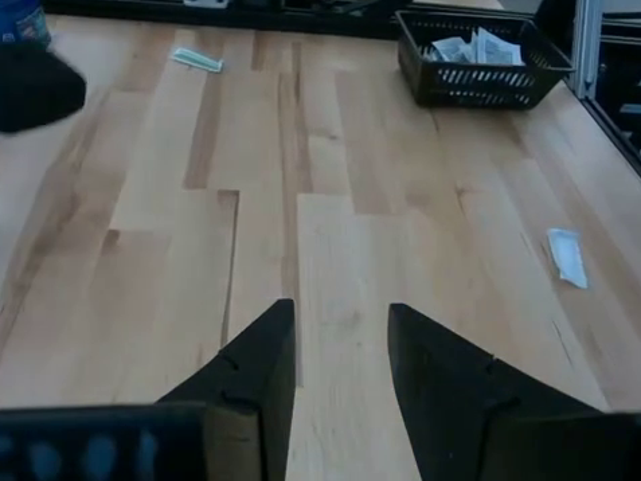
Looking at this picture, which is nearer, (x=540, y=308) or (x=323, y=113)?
(x=540, y=308)

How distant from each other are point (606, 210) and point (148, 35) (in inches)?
19.04

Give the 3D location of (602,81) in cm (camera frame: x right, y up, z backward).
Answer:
(37.6, 21.3, -58.9)

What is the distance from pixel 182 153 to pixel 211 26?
0.234m

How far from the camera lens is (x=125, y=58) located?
436mm

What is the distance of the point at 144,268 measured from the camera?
27.6 cm

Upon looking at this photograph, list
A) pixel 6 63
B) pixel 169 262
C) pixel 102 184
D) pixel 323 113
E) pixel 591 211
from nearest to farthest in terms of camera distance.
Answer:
1. pixel 6 63
2. pixel 169 262
3. pixel 102 184
4. pixel 591 211
5. pixel 323 113

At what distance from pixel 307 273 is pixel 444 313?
9.2cm

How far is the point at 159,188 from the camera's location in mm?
324

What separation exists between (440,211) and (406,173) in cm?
4.8

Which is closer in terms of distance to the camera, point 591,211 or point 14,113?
point 14,113

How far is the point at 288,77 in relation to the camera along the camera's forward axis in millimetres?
450

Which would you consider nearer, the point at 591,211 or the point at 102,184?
the point at 102,184

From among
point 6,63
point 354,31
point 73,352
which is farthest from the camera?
point 354,31

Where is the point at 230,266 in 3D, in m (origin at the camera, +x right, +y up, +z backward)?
(-0.059, -0.017, -0.285)

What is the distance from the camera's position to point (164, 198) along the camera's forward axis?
1.044 feet

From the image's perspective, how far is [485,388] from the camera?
0.065 meters

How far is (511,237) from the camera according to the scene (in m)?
0.334

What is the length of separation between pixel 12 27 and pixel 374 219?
352 millimetres

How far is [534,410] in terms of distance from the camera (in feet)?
0.193

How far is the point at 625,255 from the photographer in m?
0.335

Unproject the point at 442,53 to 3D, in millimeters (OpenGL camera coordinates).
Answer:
(124, 191, -446)

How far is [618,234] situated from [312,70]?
0.323 meters
